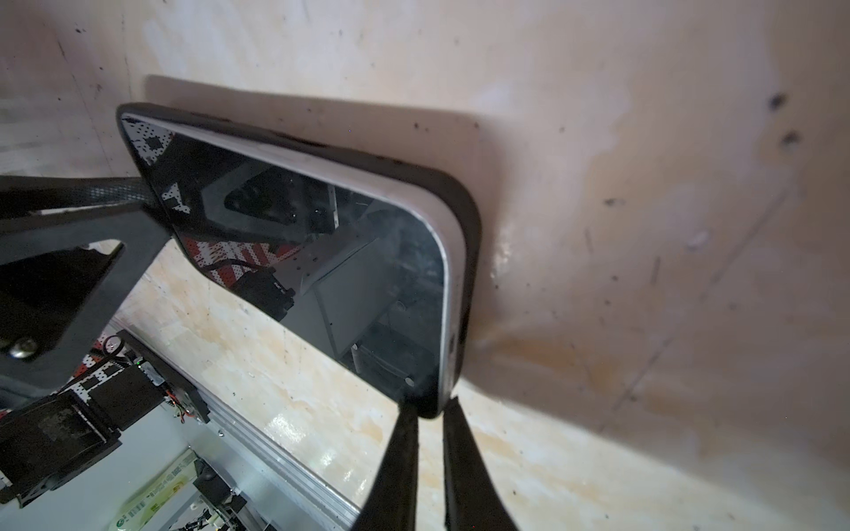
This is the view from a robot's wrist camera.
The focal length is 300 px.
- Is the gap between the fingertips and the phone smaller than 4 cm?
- nope
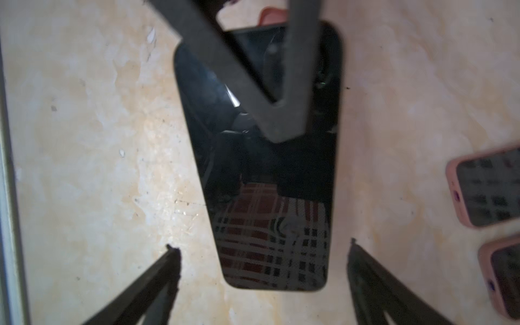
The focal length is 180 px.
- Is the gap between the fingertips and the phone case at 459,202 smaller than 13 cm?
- nope
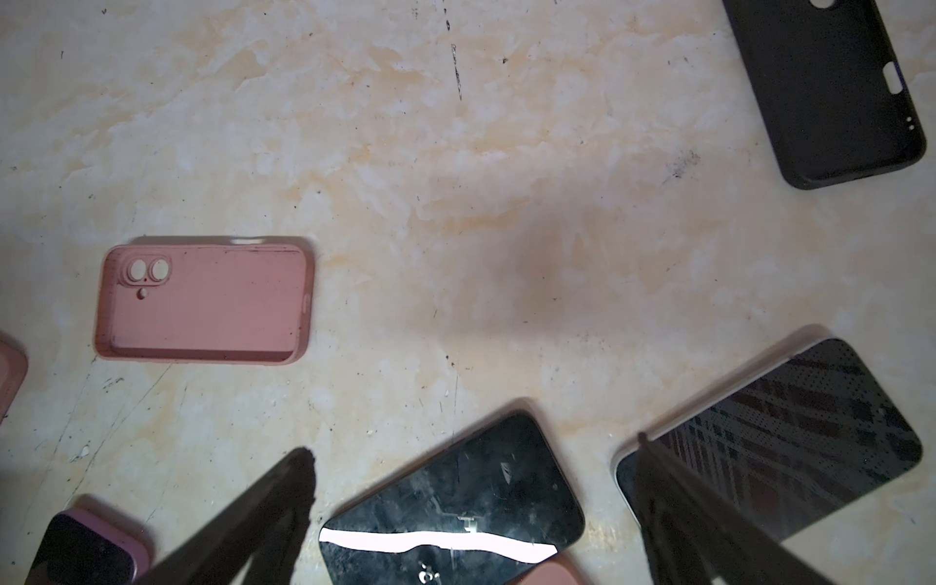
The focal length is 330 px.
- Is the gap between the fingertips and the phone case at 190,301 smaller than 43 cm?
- yep
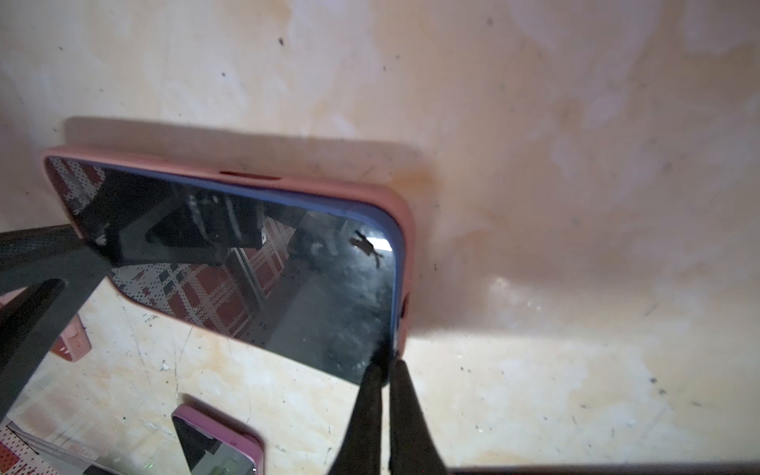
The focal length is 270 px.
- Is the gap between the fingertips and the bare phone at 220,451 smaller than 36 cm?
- yep
